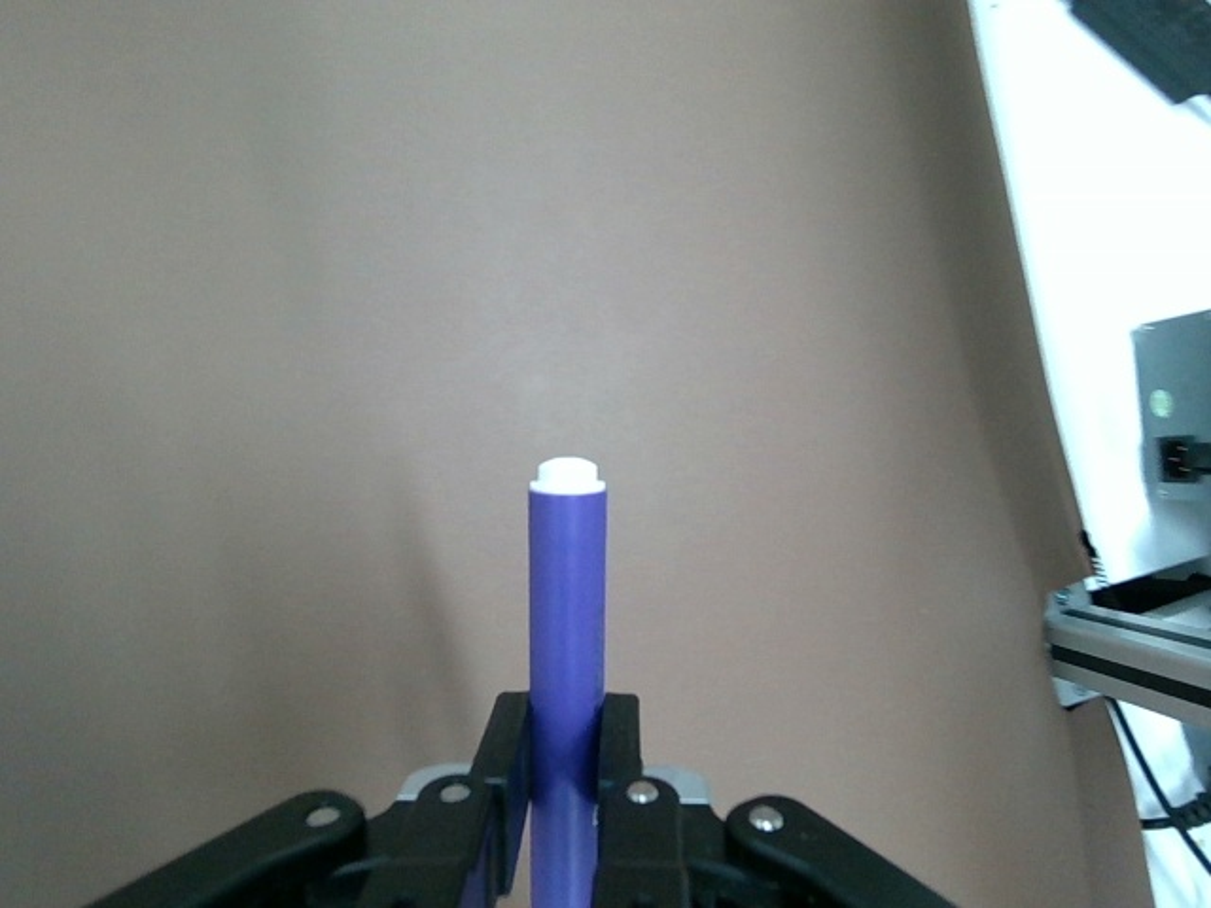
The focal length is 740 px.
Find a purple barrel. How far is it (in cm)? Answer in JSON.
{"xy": [564, 644], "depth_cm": 14.5}
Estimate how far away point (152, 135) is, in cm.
36.8
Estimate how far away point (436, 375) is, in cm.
39.5
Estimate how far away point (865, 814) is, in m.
0.44
